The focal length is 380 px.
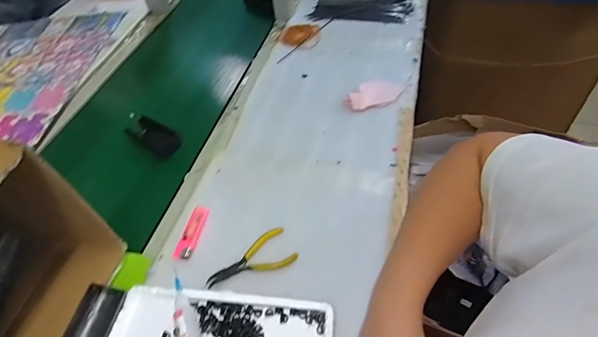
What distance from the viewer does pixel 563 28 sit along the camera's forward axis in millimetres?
1021

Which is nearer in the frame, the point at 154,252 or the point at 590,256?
the point at 590,256

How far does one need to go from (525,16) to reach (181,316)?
1150 mm

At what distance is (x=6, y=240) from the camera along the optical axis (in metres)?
0.48

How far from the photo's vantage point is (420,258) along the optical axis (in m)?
0.35

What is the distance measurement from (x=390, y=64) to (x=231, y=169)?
36.3 centimetres

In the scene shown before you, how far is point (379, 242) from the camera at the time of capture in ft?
1.91

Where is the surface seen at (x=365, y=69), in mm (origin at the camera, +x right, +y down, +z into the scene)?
(125, -185, 707)

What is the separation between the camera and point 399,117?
0.64 meters

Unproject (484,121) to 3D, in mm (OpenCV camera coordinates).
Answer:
(509, -129, 1025)

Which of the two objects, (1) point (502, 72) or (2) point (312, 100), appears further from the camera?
(1) point (502, 72)

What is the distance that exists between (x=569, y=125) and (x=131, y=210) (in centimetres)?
170.9

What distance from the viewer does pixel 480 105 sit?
1401 mm

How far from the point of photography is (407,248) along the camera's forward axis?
354 millimetres

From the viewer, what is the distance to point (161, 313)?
44.6 centimetres

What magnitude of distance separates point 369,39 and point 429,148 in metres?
0.43

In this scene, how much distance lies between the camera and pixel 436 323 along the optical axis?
704mm

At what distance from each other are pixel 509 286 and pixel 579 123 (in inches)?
64.68

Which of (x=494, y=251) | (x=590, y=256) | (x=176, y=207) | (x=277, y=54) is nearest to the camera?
(x=590, y=256)

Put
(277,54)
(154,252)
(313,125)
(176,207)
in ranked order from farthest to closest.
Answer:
(277,54) > (313,125) > (176,207) > (154,252)

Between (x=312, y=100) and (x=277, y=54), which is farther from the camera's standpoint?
(x=277, y=54)

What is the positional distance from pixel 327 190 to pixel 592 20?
0.94 metres

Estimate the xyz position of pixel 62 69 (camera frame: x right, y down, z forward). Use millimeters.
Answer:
(-518, -215, 831)
